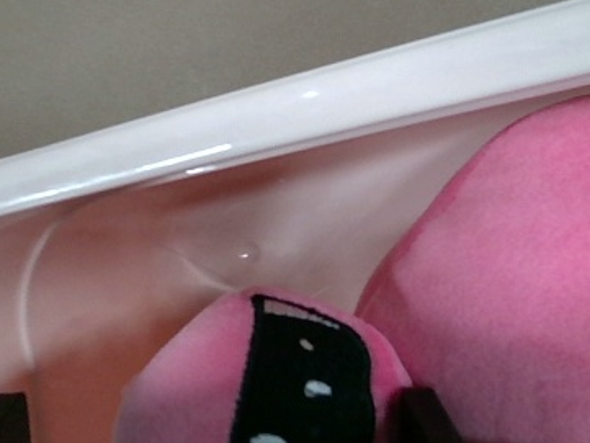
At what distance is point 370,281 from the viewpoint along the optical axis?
7.45 inches

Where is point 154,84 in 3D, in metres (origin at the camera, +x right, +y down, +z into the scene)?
(-0.063, -0.062, 0.278)

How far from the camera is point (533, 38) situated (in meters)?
0.111

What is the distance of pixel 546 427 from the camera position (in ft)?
0.500

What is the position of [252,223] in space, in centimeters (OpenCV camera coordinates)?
(-1.9, 0.0, 28.5)

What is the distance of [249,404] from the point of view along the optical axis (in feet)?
0.468

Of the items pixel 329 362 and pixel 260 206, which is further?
pixel 260 206

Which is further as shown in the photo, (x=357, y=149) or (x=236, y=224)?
(x=236, y=224)

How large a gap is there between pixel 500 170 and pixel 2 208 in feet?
0.423

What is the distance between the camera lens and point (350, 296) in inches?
11.07

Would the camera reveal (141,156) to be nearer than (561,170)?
Yes

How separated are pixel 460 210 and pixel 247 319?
0.214 ft

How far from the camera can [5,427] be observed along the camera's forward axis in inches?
5.33

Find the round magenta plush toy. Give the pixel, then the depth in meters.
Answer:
[582,317], 0.155 meters

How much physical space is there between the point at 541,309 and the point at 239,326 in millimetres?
73

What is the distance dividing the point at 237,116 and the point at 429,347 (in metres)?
0.080

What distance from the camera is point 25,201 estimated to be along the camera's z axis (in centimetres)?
14.5

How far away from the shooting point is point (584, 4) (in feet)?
0.354
